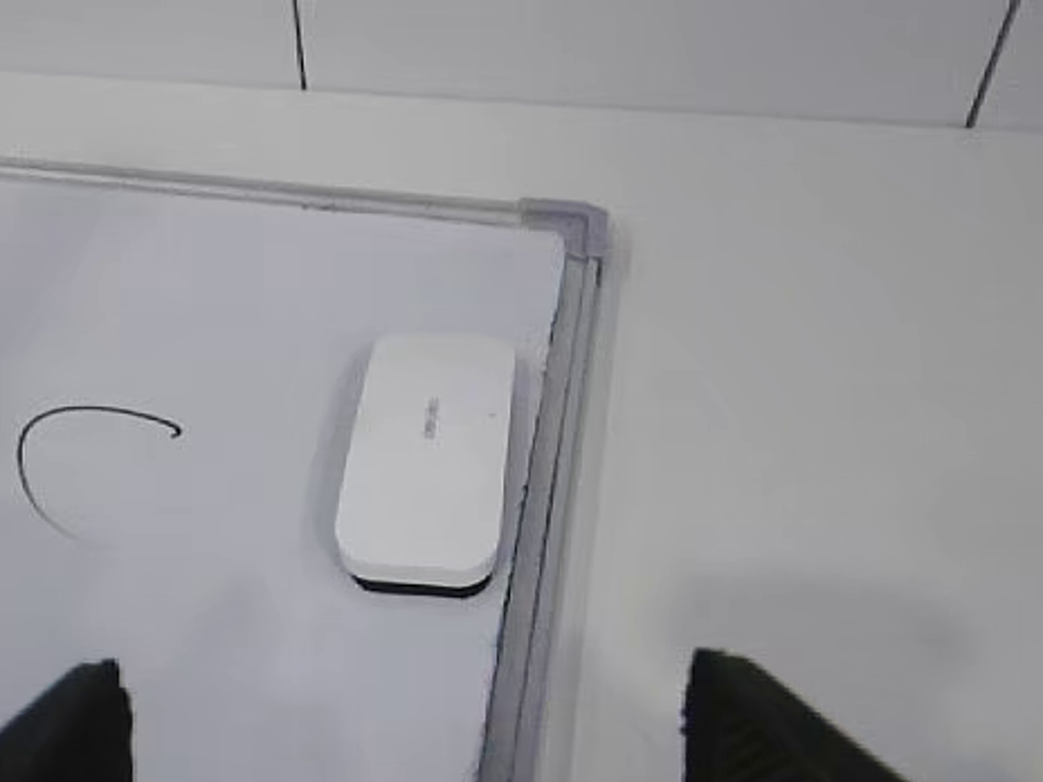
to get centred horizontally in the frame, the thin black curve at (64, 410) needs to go right.
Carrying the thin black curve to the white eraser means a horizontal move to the right in the frame.
